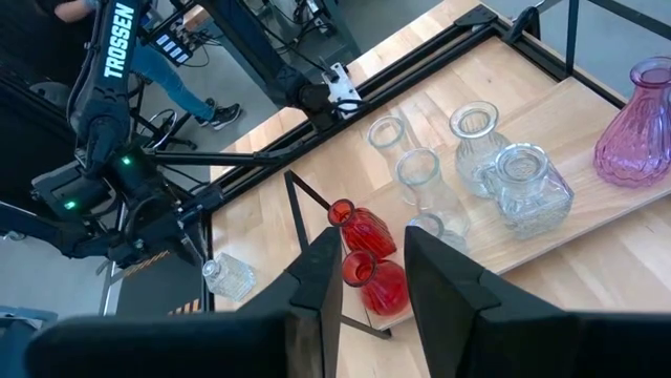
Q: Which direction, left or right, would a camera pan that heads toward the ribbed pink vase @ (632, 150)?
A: right
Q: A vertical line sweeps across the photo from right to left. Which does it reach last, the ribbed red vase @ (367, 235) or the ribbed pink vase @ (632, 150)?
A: the ribbed red vase
